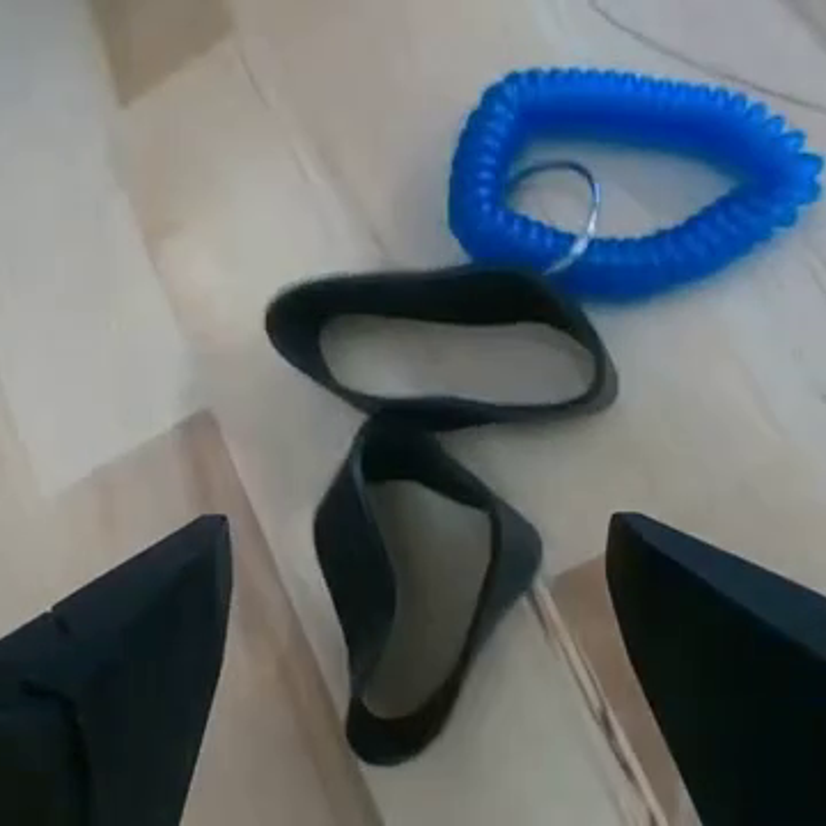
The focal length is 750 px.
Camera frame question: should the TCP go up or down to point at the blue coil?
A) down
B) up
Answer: B
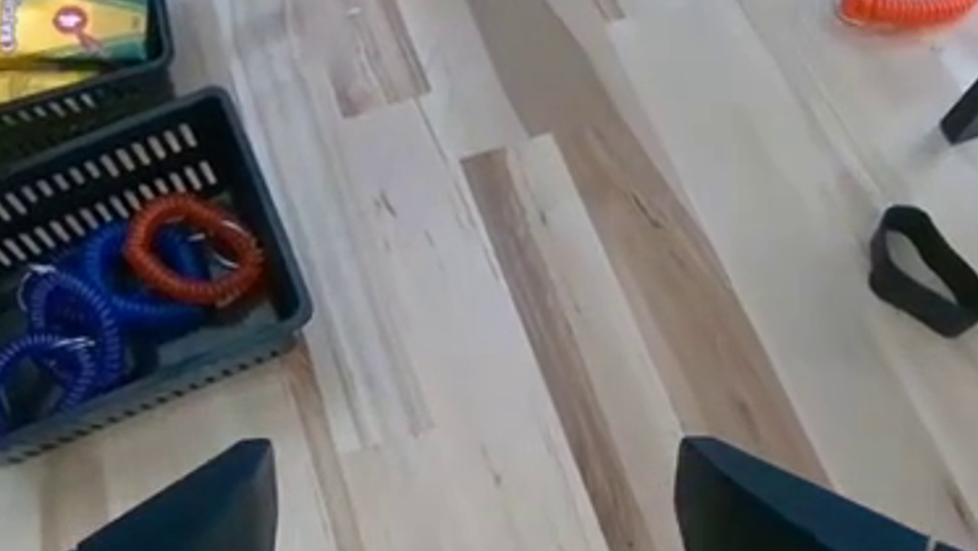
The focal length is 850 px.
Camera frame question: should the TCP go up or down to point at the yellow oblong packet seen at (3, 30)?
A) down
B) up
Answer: B
